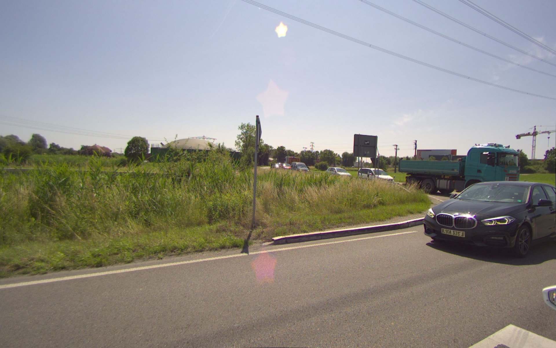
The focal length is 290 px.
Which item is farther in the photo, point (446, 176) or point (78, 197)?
point (446, 176)

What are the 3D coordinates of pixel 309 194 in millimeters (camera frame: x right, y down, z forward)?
(1128, 663, 11009)

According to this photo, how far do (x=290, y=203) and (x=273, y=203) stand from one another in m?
1.15

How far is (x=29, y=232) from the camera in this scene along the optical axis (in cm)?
587

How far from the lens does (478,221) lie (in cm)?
661

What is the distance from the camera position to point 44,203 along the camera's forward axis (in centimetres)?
669

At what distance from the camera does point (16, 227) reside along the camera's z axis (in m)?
5.84

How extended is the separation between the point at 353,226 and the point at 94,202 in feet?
21.5

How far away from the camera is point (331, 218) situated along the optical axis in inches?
310

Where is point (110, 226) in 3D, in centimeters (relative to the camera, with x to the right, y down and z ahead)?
(-393, 112, 659)

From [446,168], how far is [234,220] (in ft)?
60.8

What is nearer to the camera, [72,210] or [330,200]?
[72,210]

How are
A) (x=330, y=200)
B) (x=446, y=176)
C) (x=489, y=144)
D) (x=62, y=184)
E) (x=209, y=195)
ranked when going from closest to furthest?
(x=62, y=184) → (x=209, y=195) → (x=330, y=200) → (x=489, y=144) → (x=446, y=176)

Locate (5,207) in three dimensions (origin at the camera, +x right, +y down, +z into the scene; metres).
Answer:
(-6.04, 0.66, 6.26)

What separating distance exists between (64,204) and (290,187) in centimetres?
688

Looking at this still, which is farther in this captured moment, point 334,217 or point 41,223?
point 334,217

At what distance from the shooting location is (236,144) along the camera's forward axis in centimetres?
7122

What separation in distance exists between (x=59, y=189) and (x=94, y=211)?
118 cm

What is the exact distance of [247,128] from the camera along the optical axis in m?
66.9

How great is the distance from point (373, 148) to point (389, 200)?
9591mm

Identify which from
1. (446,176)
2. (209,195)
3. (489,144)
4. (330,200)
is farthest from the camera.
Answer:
(446,176)

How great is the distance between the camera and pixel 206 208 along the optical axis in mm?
8382

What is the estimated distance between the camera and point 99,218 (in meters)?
6.81
